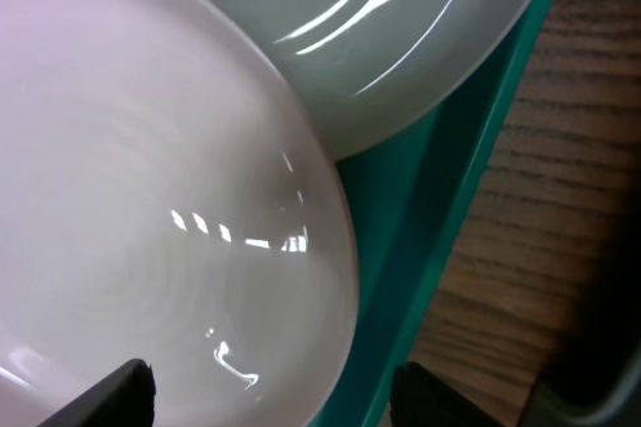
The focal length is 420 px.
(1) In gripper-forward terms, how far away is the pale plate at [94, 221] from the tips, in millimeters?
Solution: 75mm
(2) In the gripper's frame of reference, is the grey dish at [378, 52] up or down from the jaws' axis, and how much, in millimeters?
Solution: Up: 68mm
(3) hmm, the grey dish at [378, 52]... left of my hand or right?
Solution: Right
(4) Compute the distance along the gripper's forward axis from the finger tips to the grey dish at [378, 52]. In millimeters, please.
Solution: 73mm
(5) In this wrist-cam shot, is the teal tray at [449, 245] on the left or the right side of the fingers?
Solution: Right
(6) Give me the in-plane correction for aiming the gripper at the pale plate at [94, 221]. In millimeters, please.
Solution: Left: 68mm / up: 8mm
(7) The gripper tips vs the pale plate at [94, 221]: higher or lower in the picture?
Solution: Lower
